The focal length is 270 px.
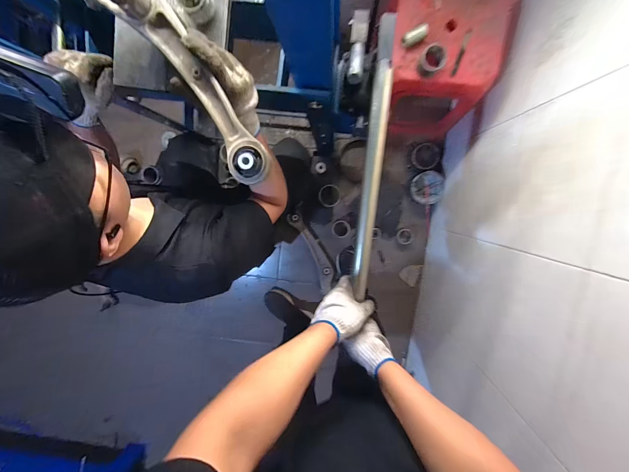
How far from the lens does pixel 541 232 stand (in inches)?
20.93

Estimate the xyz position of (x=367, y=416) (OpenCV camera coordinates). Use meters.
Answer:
(0.088, 0.299, 0.451)

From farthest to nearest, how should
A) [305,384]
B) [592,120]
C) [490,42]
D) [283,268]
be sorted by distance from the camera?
[283,268]
[490,42]
[592,120]
[305,384]

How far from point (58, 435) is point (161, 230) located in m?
1.590

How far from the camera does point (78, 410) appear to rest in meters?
1.324

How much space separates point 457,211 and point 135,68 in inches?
35.22

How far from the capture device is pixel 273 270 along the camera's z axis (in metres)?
1.204

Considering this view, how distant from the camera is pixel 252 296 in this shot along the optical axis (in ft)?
4.006

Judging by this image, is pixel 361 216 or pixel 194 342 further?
pixel 194 342

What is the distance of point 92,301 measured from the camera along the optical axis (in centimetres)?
120.7

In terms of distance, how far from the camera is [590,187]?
452 millimetres

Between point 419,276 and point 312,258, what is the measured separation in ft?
1.471

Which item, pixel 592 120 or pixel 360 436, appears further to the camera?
pixel 592 120

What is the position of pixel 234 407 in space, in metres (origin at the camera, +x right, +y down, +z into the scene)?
(-0.089, 0.191, 0.305)

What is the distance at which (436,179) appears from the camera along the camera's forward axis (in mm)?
1035

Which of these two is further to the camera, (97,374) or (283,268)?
(97,374)

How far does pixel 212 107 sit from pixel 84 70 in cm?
26.1

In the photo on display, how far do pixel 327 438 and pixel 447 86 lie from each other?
80.4 cm

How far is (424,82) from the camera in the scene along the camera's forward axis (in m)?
0.690

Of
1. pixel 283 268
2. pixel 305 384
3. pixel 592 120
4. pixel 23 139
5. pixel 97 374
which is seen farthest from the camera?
pixel 97 374

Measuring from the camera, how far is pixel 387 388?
0.444m

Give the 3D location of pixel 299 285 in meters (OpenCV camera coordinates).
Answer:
(-0.066, 0.215, 1.193)

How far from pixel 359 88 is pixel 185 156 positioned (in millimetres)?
668
